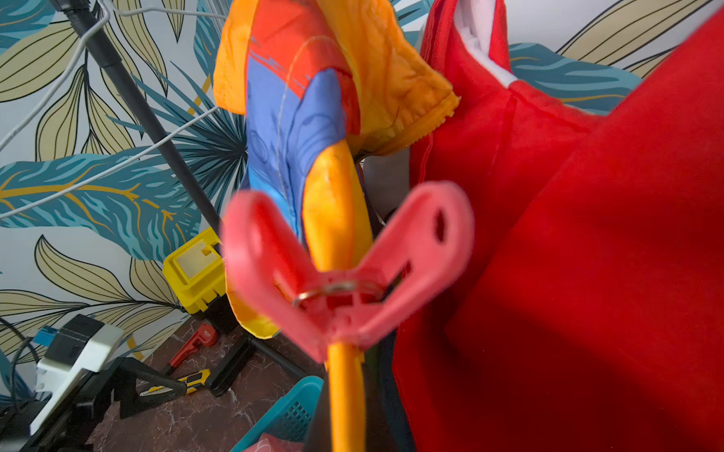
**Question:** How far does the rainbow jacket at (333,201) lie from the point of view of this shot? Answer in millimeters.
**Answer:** 95 mm.

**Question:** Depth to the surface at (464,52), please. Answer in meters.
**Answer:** 0.156 m.

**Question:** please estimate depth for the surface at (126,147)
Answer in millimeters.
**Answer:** 549 mm.

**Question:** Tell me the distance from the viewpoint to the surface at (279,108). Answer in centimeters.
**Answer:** 10.9 cm.

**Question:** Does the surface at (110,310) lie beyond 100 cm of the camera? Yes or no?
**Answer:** No.

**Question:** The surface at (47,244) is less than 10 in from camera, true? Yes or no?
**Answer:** No.

